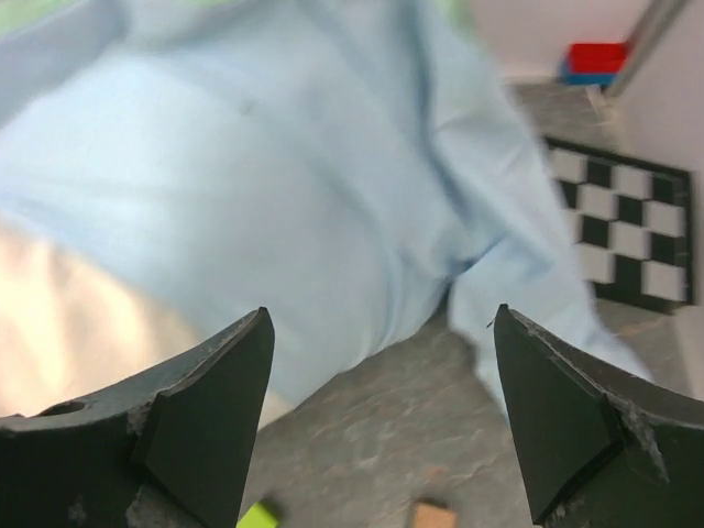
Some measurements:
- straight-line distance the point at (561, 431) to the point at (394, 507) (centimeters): 35
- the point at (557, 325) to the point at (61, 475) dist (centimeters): 32
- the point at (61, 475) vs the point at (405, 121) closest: point at (61, 475)
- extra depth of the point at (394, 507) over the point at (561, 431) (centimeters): 30
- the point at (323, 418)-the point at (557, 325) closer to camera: point at (557, 325)
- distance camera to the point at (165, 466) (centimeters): 8
